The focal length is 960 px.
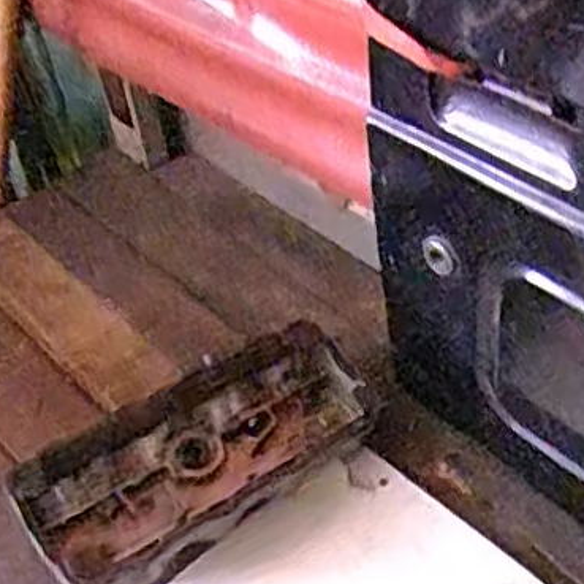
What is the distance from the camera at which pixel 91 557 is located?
0.823m

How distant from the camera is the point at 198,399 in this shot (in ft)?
2.971

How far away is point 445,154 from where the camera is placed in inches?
27.07

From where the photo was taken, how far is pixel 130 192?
1228 millimetres

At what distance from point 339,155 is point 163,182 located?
12.67 inches

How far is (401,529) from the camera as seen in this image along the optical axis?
0.834m

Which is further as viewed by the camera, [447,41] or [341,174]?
[341,174]

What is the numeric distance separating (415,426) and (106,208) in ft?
1.820

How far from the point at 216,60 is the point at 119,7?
0.127 meters

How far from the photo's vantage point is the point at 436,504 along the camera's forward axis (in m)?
0.855

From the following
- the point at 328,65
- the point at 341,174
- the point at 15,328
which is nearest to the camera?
the point at 328,65

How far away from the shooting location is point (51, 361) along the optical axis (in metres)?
1.057

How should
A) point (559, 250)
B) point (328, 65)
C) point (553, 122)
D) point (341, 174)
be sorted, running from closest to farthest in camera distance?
1. point (553, 122)
2. point (559, 250)
3. point (328, 65)
4. point (341, 174)

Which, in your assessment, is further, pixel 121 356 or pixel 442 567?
pixel 121 356

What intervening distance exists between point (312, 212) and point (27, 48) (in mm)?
470

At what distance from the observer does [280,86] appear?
0.962m

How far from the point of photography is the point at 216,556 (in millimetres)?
823

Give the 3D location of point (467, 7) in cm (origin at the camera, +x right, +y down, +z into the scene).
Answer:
(11.1, -17.9, 60.4)

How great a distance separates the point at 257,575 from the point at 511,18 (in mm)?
493

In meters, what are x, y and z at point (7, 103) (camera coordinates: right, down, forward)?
(-0.386, -0.255, 1.333)

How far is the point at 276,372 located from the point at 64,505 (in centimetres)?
22.7

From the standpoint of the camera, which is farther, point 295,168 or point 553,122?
point 295,168

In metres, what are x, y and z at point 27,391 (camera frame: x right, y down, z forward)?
(-0.282, 0.107, 1.042)
